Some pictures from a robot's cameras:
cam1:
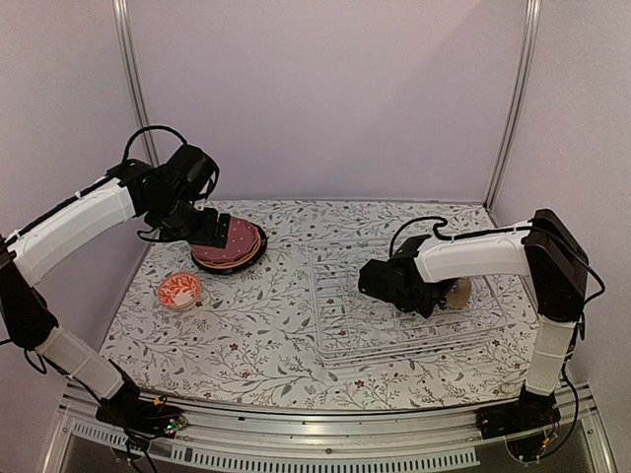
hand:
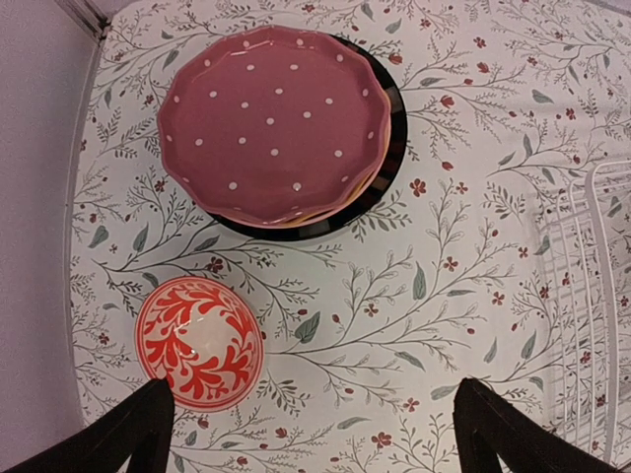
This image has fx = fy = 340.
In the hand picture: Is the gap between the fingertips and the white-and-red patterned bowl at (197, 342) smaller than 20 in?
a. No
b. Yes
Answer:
b
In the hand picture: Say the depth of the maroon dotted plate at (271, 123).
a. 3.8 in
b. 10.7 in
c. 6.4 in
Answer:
b
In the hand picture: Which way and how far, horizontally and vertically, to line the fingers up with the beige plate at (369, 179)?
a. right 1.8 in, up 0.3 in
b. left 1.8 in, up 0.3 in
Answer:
a
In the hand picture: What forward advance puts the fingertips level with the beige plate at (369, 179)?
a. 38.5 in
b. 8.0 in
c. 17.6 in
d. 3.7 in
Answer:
b
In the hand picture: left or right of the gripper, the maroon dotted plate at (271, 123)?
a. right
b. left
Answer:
b
